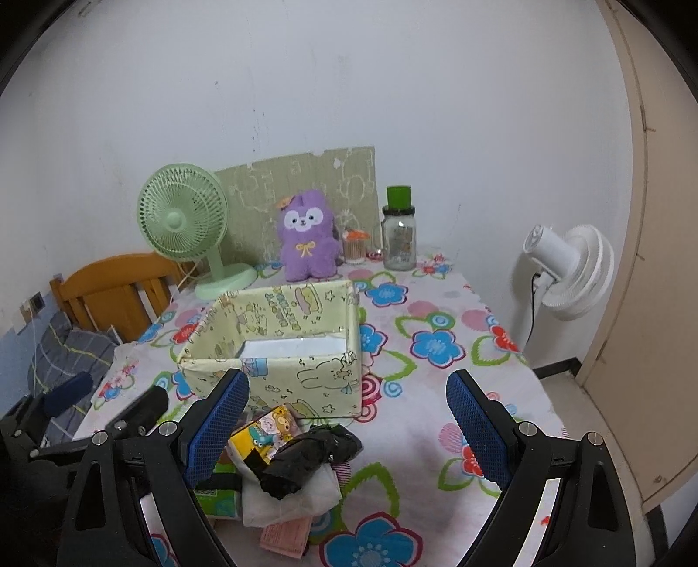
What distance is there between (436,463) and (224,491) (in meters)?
0.202

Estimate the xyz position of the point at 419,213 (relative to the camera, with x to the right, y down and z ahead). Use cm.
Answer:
(19.4, -22.7, 67.1)

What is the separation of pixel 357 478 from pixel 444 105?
0.769 meters

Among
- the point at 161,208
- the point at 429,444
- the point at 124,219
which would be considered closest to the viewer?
the point at 429,444

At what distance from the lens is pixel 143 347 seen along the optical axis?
42.6 cm

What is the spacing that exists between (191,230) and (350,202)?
15.42 inches

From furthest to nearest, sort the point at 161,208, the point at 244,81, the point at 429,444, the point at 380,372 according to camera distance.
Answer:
the point at 244,81
the point at 161,208
the point at 380,372
the point at 429,444

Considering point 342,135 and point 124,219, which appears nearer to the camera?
point 342,135

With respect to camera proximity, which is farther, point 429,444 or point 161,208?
point 161,208

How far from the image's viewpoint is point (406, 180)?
62.8 centimetres

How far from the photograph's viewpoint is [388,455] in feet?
0.777

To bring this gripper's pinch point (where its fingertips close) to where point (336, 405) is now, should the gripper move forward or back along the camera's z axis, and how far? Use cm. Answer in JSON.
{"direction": "forward", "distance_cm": 13.8}

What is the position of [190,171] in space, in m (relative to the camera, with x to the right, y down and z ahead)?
(-0.297, -0.243, 0.407)

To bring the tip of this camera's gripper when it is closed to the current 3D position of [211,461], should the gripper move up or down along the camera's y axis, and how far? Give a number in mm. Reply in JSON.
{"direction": "down", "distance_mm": 17}

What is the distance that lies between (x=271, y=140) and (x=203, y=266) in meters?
0.416

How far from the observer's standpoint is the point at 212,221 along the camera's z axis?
468 millimetres

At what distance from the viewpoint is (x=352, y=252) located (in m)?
0.636

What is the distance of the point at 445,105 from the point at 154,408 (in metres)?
0.777

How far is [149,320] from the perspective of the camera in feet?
2.699

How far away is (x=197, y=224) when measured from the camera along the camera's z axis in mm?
455

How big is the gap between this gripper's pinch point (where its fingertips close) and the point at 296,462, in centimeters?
11.6

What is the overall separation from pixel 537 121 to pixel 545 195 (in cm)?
23.5

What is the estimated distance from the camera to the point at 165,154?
55.5 centimetres

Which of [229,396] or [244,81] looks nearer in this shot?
[229,396]

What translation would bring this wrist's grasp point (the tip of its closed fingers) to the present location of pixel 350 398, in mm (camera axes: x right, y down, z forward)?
(2, 65, 133)

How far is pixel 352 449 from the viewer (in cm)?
22.6

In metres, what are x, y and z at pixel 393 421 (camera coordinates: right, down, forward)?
(0.052, 0.135, 0.272)
